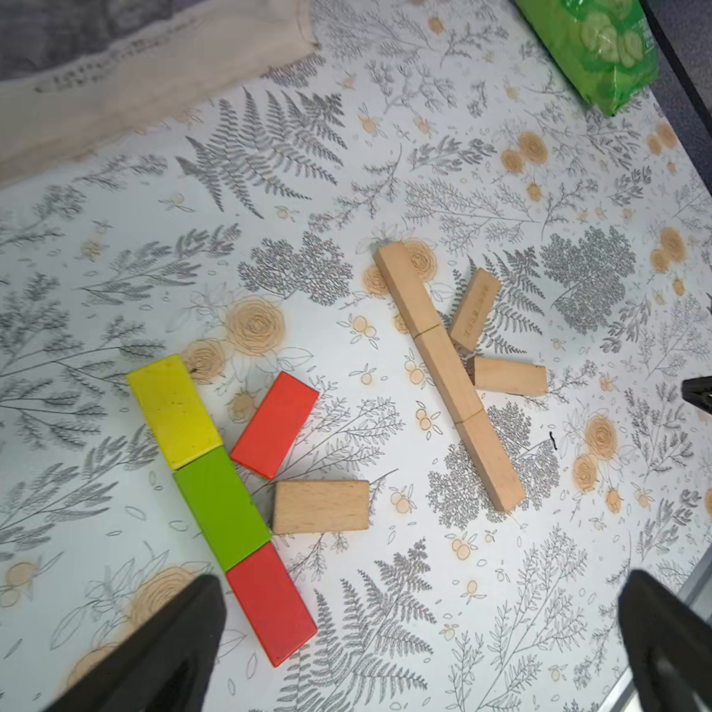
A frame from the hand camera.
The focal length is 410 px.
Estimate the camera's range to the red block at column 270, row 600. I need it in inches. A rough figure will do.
9
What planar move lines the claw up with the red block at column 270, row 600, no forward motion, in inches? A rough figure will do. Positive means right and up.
[-3, -5]
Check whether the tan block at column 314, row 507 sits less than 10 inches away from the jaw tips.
Yep.
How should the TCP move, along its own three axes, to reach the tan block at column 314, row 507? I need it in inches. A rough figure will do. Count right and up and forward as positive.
[-2, -4, 5]
